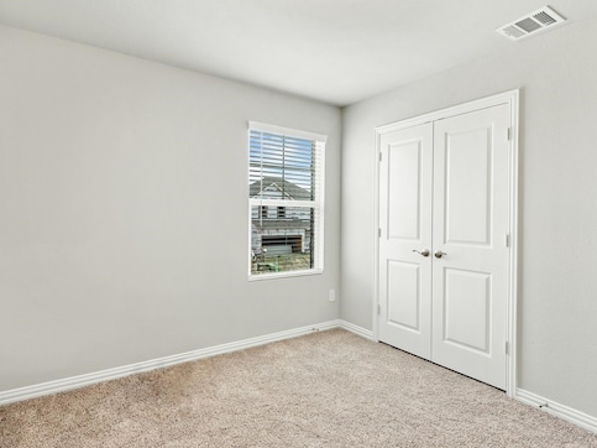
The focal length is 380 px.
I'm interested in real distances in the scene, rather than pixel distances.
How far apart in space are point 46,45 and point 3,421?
2.38 meters

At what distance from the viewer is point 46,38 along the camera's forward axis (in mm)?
2612

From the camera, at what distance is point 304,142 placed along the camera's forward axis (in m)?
3.96

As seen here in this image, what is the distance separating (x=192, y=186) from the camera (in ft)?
10.7

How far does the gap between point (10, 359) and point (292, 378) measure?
6.16 ft

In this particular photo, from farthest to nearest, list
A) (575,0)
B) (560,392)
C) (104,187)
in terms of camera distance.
1. (104,187)
2. (560,392)
3. (575,0)

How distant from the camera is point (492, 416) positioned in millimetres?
2351

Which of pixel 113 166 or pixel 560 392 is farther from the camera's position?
pixel 113 166

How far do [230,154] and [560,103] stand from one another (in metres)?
2.53

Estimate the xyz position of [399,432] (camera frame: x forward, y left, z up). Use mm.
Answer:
(2200, -585, -1193)

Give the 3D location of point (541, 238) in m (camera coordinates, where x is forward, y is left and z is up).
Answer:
(2.43, -1.60, -0.09)

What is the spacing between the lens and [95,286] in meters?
2.85

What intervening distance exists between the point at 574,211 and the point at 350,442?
6.23 feet

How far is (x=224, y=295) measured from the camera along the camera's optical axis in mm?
3465

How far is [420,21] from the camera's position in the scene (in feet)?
7.47

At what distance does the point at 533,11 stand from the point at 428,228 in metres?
1.69

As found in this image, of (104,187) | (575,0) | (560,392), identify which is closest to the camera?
(575,0)

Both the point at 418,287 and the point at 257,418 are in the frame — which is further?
the point at 418,287

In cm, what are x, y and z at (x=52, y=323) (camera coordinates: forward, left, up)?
(270, 168, -68)

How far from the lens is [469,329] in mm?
2888

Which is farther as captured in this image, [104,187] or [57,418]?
[104,187]

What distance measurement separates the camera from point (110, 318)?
2.92 m

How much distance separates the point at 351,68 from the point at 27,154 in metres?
2.40
